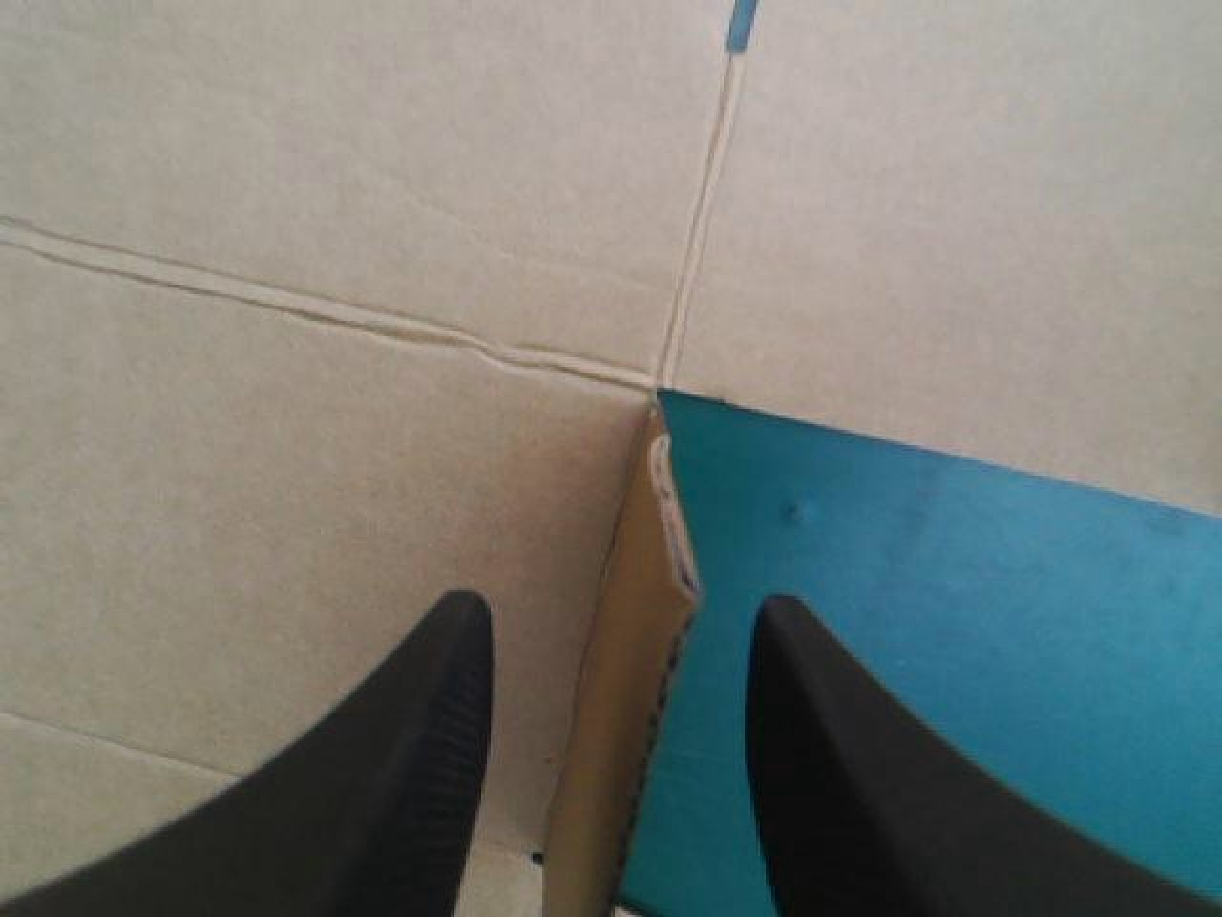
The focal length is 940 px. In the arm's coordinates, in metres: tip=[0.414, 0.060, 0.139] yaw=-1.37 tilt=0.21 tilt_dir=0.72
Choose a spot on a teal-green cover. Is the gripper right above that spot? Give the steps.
Teal-green cover: at (1037, 612)
Going straight down, the gripper lands at: (646, 539)
Error right in the image ≈ 0.073 m
Error up in the image ≈ -0.013 m
Image right, in the arm's axes = (cos(yaw), sin(yaw)) = (cos(-1.37), sin(-1.37)) = (0.199, -0.980)
Image up, in the arm's axes = (-sin(yaw), cos(yaw)) = (0.980, 0.199)
Move = error right * image right + error up * image up = 0.073 * (0.199, -0.980) + (-0.013) * (0.980, 0.199) = (0.002, -0.074) m
Target = tip + move = (0.414, 0.060) + (0.002, -0.074) = (0.416, -0.014) m
Length of the move = sqrt(0.002^2 + (-0.074)^2) = 0.074 m
Lined up (within 0.02 m)? 0.074 >= 0.02, so no
